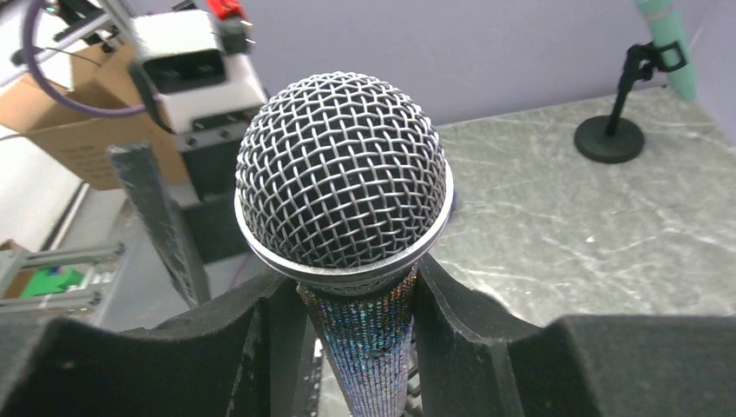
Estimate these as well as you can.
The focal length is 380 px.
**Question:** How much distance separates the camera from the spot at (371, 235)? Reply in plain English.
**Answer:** The spot at (371, 235) sits 8.0 centimetres from the camera.

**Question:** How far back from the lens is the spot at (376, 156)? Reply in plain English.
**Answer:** The distance between the lens and the spot at (376, 156) is 8.1 centimetres.

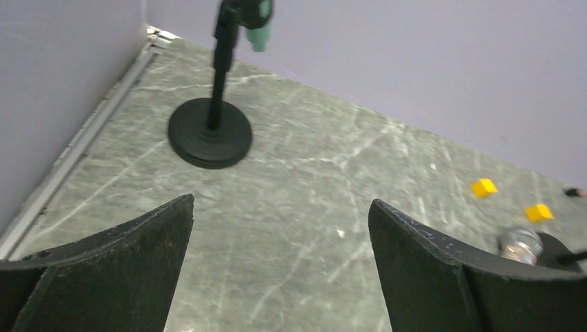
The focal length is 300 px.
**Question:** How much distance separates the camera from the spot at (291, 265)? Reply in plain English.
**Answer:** The spot at (291, 265) sits 35.6 centimetres from the camera.

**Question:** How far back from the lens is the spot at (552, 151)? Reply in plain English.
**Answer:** The distance between the lens and the spot at (552, 151) is 60.5 centimetres.

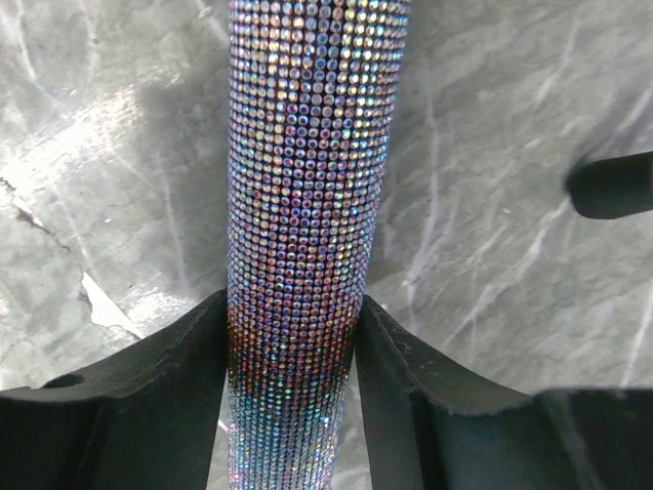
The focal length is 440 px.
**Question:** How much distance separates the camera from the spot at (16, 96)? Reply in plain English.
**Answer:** The spot at (16, 96) sits 11.3 centimetres from the camera.

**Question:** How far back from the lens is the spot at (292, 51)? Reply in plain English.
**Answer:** The distance between the lens and the spot at (292, 51) is 8.5 centimetres.

